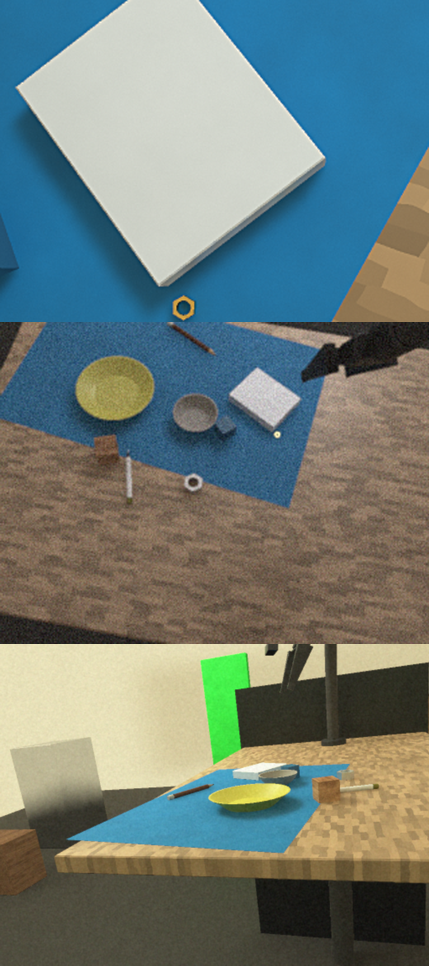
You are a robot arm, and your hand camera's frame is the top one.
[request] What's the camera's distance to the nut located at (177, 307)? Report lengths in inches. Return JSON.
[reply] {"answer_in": 11.9}
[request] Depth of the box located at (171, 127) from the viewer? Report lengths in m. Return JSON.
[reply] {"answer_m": 0.299}
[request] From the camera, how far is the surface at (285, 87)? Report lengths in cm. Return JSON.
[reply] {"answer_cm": 31.6}
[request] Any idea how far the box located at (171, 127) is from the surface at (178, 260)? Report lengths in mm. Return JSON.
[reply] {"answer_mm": 60}
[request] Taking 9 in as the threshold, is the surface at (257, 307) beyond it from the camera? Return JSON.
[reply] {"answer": true}
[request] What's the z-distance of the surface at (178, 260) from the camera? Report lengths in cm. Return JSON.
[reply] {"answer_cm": 28.8}
